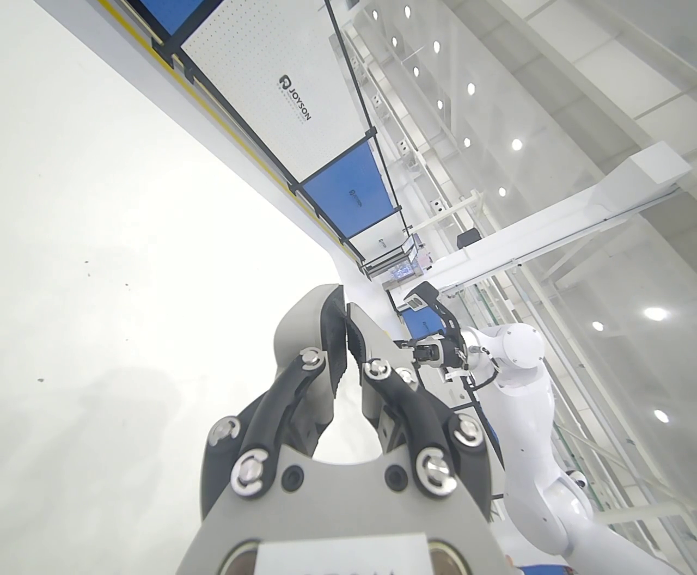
Input: What depth would a depth sensor at the camera report for pixel (375, 41)?
Output: Roughly 4855 millimetres
Input: Given pixel (90, 304) and pixel (96, 539), return the one farther from the camera.
Output: Pixel (90, 304)
Input: Of the two, pixel (201, 107) and pixel (465, 372), which one is farther back?
Output: Pixel (201, 107)
Input: Report the point-to-point distance between pixel (379, 267) and pixel (81, 250).
Output: Roughly 3125 millimetres
Input: How much farther into the scene does pixel (379, 267) lie than pixel (81, 250)?
Output: Roughly 3030 millimetres
Input: Distance between pixel (201, 107) and pixel (90, 304) please
Output: Roughly 1841 millimetres
Input: Pixel (465, 372) from pixel (96, 539), distance?
Output: Roughly 416 millimetres
